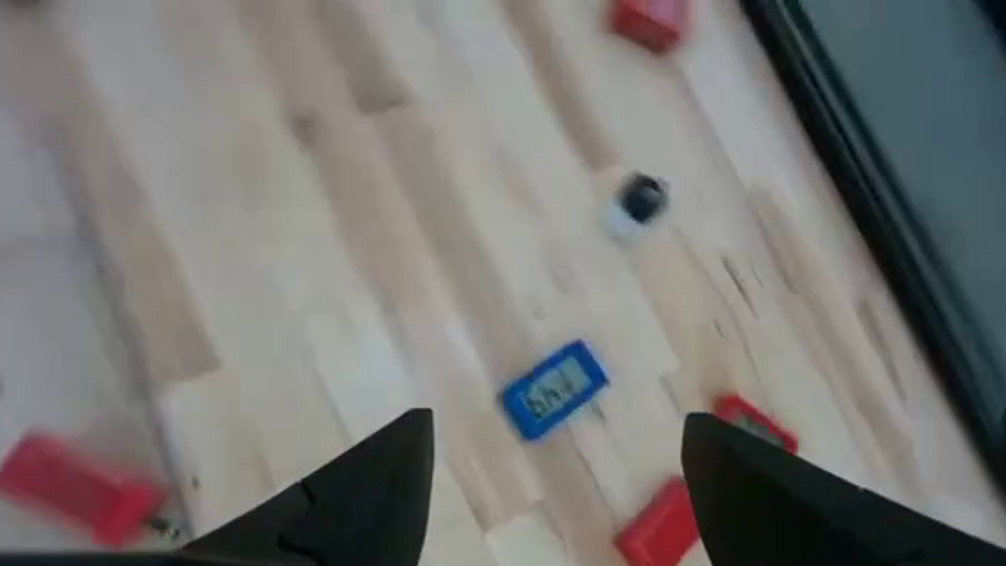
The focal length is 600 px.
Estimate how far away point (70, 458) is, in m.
0.245
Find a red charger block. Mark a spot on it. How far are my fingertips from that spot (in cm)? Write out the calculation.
Where the fingertips would meet: pixel (560, 436), depth ≈ 10.9 cm
Red charger block: pixel (52, 478), depth ≈ 24.1 cm
Forward = object depth - fingertip depth = 24.1 - 10.9 = 13.2 cm
Right of the fingertips ≈ -19.5 cm
Down from the fingertips ≈ 4.0 cm
Straight-line distance = sqrt(forward^2 + right^2 + down^2) = sqrt(13.2^2 + (-19.5)^2 + 4.0^2) = 23.9 cm
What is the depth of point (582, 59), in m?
0.444
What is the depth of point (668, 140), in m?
0.455
